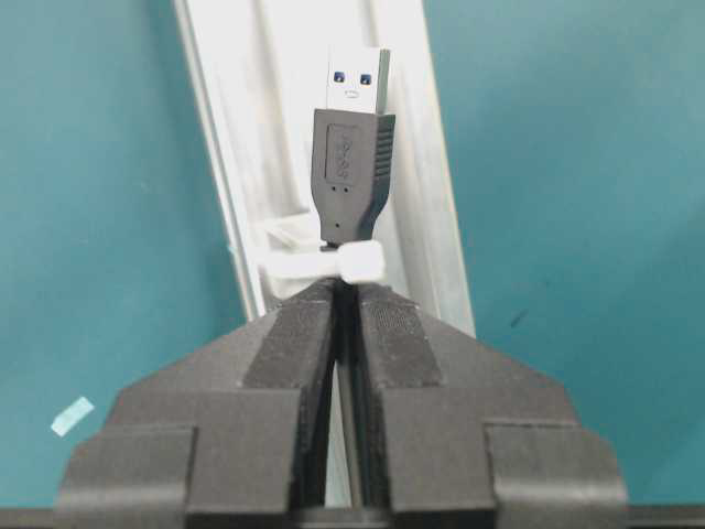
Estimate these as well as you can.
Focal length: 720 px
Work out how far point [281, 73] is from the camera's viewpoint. 7.2 inches
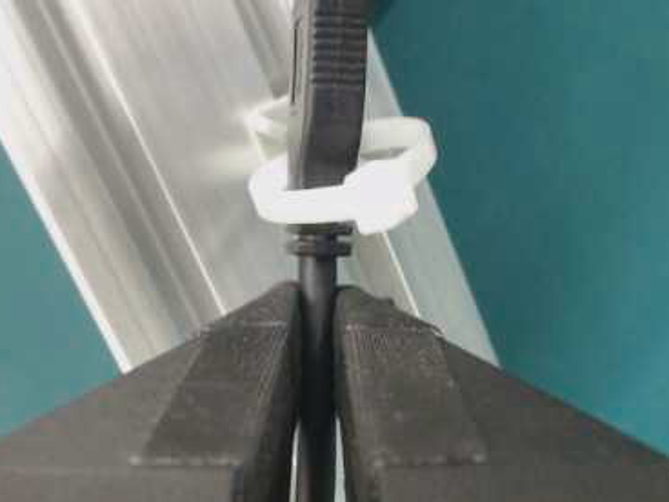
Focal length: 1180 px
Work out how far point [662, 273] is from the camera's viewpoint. 10.0 inches
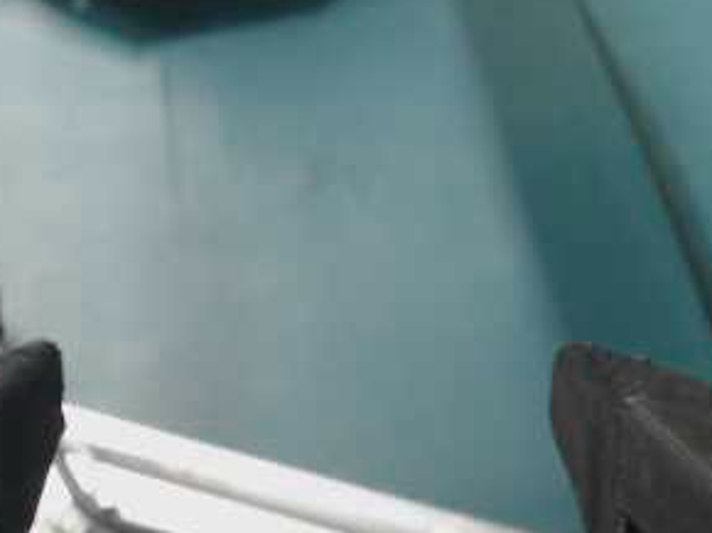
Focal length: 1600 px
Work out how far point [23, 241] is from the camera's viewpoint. 24.7 inches
